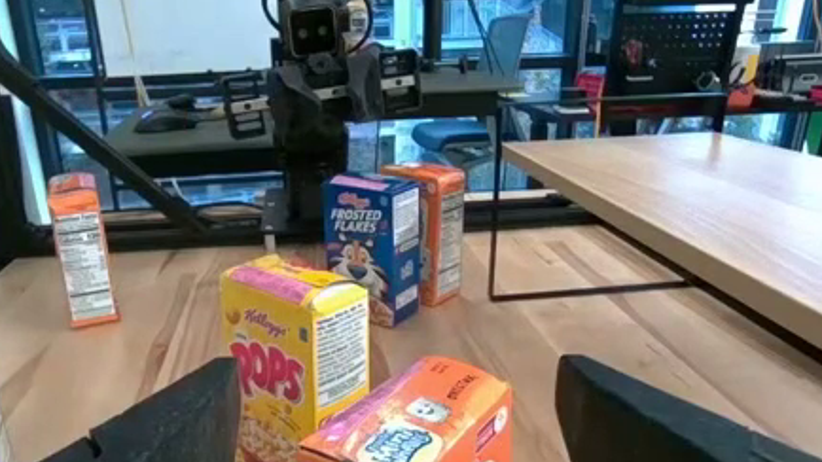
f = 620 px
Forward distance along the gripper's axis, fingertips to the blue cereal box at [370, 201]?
15.5 in
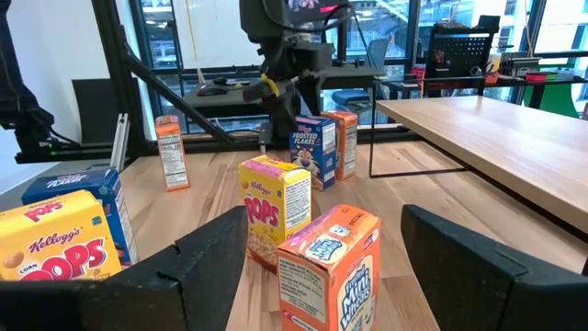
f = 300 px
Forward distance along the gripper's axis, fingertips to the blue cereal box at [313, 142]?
15.4 in
